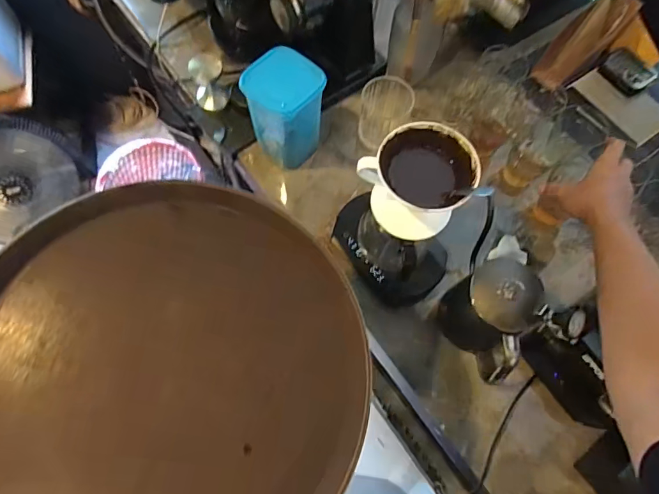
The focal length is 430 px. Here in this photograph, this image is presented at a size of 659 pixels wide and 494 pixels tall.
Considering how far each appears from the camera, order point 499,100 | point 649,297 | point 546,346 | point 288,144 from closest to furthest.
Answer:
point 649,297 < point 546,346 < point 288,144 < point 499,100

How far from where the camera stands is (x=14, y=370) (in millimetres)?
355

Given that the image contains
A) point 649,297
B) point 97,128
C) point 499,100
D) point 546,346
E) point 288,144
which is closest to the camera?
point 649,297

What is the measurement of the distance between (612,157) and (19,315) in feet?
2.22

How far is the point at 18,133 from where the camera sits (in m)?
1.46

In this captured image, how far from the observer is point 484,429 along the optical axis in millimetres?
572

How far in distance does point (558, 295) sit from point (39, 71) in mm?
1907

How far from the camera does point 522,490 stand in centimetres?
55.0

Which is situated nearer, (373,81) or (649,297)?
(649,297)

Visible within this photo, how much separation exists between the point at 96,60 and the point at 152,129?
1.074ft

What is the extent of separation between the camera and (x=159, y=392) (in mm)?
371

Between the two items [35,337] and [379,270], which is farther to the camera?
[379,270]

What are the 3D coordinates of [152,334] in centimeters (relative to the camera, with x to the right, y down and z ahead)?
(-15.7, 7.7, 38.0)

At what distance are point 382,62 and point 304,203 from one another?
0.977ft

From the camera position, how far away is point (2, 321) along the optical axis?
0.36 m

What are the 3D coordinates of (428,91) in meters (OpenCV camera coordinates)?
(0.171, -0.269, 0.742)

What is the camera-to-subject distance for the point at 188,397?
1.232 ft

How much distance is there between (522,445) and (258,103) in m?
0.59

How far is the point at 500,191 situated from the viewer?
743 mm

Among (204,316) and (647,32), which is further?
(647,32)

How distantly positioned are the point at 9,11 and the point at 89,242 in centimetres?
145.2

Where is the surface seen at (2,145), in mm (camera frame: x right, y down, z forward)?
(-1126, -351, 1476)

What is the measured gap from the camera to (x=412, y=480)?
1299 millimetres
